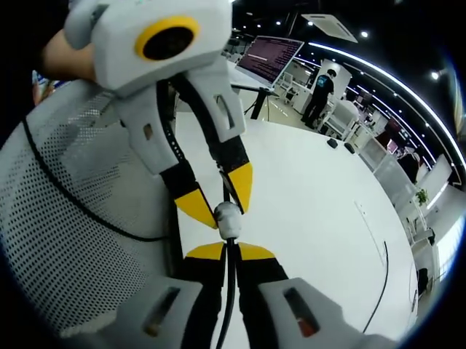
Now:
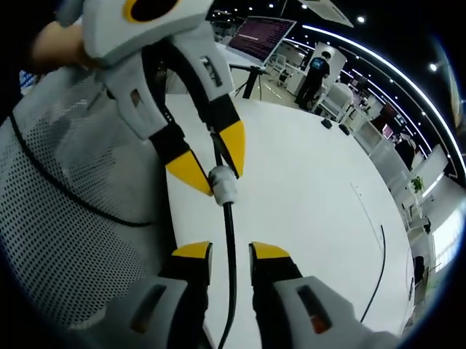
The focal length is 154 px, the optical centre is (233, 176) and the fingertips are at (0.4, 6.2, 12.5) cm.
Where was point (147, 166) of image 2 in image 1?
[154, 186]
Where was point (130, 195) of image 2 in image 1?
[137, 211]
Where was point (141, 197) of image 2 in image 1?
[148, 214]
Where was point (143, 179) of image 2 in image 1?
[149, 197]
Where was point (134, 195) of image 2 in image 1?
[140, 211]
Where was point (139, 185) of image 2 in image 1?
[146, 202]
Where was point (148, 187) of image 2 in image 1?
[155, 206]
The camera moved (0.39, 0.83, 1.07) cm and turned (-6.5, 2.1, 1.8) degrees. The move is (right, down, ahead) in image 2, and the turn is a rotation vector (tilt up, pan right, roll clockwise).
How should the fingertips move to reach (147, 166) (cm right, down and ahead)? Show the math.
Same point in image 1: (154, 186)
Lens distortion: too large to triangulate
Depth by eye: about 25.2 cm
Right of the camera: about -15.7 cm
Down from the camera: about -1.7 cm
Offset = (right, down, depth) - fingertips = (-15.7, -1.7, 25.2) - (0.4, 6.2, 12.5) = (-16.1, -7.9, 12.7) cm
Between the fingers? no
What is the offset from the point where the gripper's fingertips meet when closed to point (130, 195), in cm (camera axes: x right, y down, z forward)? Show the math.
Same point in image 1: (137, 211)
Lens distortion: too large to triangulate
Depth by eye: about 19.9 cm
Right of the camera: about -15.8 cm
Down from the camera: about 2.9 cm
Offset = (right, down, depth) - fingertips = (-15.8, 2.9, 19.9) - (0.4, 6.2, 12.5) = (-16.2, -3.3, 7.4) cm
Between the fingers? no
